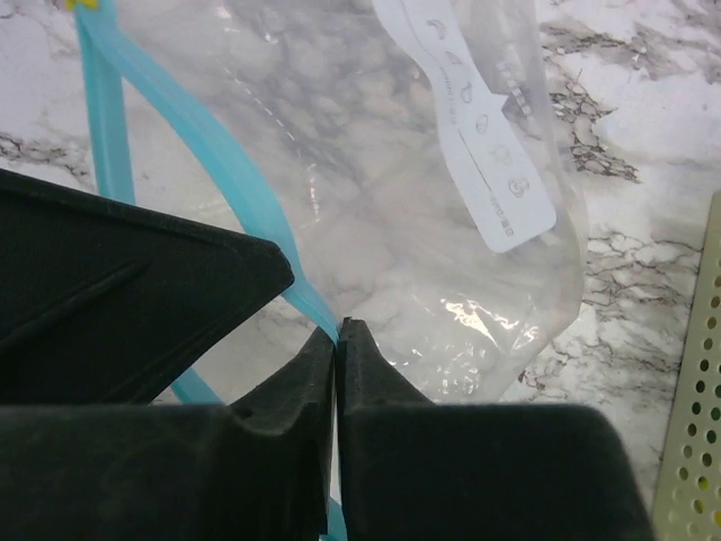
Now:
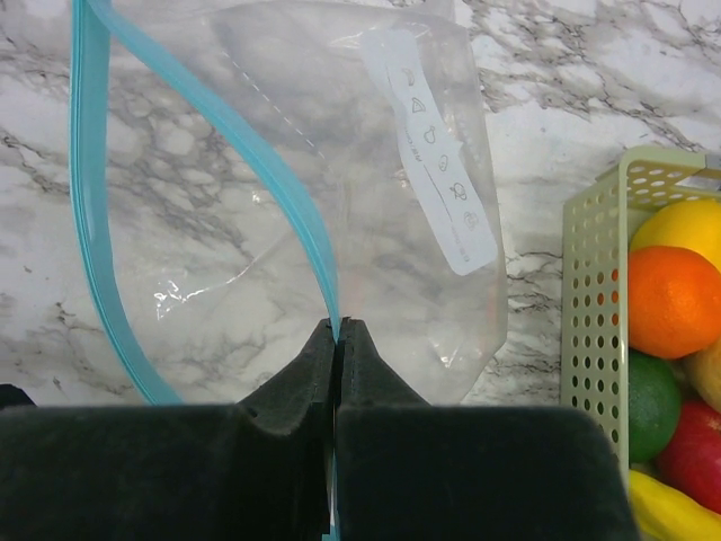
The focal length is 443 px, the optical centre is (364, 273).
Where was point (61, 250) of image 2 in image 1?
[180, 160]
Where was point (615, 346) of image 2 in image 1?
out of view
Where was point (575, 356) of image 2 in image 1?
[704, 360]
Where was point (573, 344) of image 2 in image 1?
[705, 347]
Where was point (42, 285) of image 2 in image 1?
[158, 194]
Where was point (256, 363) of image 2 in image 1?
[361, 309]
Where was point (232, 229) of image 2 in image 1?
[356, 165]
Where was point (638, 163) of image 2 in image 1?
out of view
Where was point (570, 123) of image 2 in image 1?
out of view
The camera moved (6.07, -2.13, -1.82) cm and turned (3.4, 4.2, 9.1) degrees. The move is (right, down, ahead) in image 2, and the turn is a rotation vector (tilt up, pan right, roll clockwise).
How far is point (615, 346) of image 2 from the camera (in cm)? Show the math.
In image 1: out of view, so can't triangulate
Depth ~ 29.0 cm
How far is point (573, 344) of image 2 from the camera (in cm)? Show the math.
In image 1: (705, 347)
Lens distortion: small
Corrected for the turn = (705, 347) rotated by (-3.4, -4.2, -9.1) degrees = (667, 319)
Parallax in x = 667 - 573 = 94 px
Pixels from centre = 667 - 364 = 303 px
Depth = (focal length * move right - pixels from centre * move ahead) / parallax = (443 * 6.07 - 303 * (-1.82)) / 94 = (2689.01 - (-551.46)) / 94 = 3240.47 / 94 = 34.5 cm
